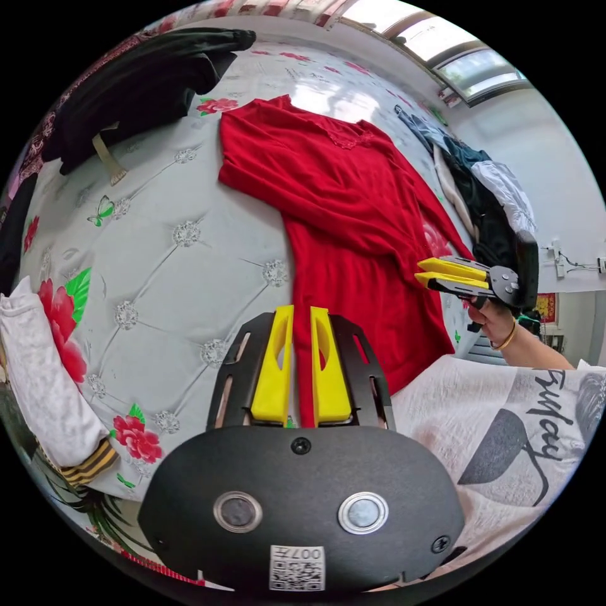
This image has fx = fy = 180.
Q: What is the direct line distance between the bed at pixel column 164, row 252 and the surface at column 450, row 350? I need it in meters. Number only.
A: 0.557
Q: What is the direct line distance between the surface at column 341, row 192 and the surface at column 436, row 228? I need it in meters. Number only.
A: 0.330
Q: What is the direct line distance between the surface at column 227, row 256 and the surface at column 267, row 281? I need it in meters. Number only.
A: 0.061
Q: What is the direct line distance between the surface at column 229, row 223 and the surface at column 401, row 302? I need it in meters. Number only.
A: 0.312
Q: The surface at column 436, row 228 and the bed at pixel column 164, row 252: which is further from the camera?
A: surface at column 436, row 228
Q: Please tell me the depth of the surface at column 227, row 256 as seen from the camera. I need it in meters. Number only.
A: 0.208
